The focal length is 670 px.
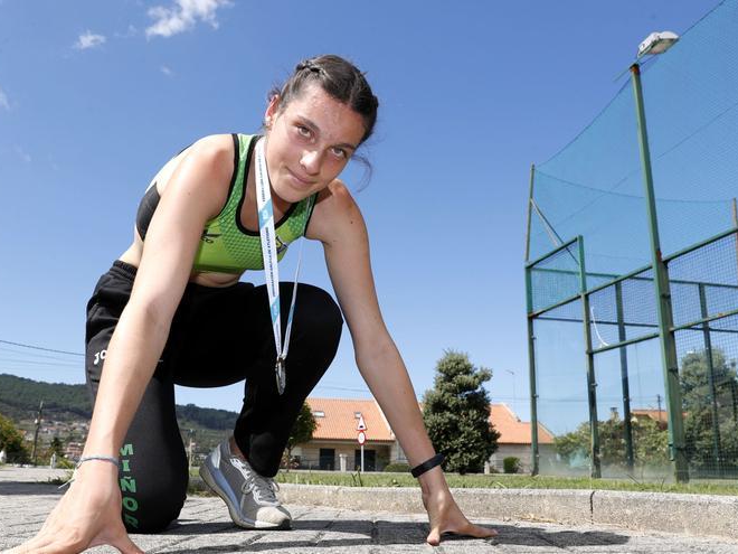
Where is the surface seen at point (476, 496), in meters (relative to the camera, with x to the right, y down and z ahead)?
(0.62, 1.26, 3.88)

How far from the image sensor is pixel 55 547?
121 cm

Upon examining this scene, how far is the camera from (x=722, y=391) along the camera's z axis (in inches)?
242

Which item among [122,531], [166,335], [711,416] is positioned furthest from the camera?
[711,416]

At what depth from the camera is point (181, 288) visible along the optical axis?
176 cm

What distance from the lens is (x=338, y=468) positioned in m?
38.1

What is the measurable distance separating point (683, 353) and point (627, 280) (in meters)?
1.19

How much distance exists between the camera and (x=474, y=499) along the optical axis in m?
3.87

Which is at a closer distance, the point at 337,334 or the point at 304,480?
the point at 337,334

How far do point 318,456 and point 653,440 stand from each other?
113 ft

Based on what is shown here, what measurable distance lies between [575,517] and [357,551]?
6.40ft

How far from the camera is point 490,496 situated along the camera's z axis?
3844 millimetres

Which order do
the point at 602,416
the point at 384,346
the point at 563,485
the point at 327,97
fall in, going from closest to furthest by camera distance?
the point at 327,97 → the point at 384,346 → the point at 563,485 → the point at 602,416

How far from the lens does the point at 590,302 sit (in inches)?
319

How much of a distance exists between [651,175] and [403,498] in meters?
4.83

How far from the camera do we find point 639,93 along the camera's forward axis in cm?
735

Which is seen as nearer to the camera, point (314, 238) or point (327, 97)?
point (327, 97)

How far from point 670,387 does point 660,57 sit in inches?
133

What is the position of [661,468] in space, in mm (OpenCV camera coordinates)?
(2864, 1878, 6713)

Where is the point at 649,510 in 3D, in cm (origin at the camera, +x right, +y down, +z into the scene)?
(124, 104, 304)

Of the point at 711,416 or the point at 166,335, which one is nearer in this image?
the point at 166,335

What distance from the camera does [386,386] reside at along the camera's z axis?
2.36 metres

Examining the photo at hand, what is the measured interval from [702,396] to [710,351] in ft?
1.42
